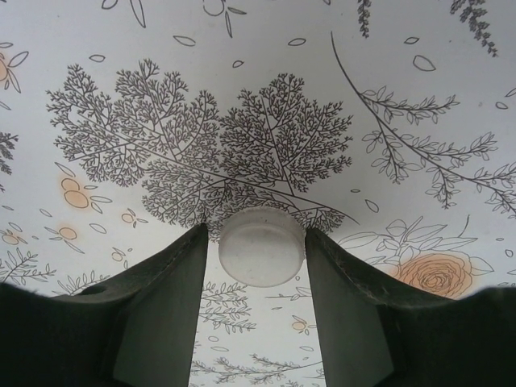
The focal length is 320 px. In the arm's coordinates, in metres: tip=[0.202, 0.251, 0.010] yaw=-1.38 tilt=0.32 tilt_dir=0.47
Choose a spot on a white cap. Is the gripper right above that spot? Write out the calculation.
White cap: pixel (262, 246)
Going straight down, the gripper lands at: (255, 233)
Offset right in the image ≈ 0.004 m
Offset up in the image ≈ -0.001 m
Image right, in the arm's axes = (cos(yaw), sin(yaw)) = (cos(-1.38), sin(-1.38)) = (0.190, -0.982)
Image up, in the arm's axes = (-sin(yaw), cos(yaw)) = (0.982, 0.190)
Move = offset right · image right + offset up · image up = 0.004 · (0.190, -0.982) + (-0.001) · (0.982, 0.190) = (0.000, -0.004) m
Goal = tip + move = (0.202, 0.251) + (0.000, -0.004) = (0.202, 0.247) m
Length of the move = √(0.000² + (-0.004)²) = 0.004 m
Lined up (within 0.02 m)? 0.004 < 0.02, so yes
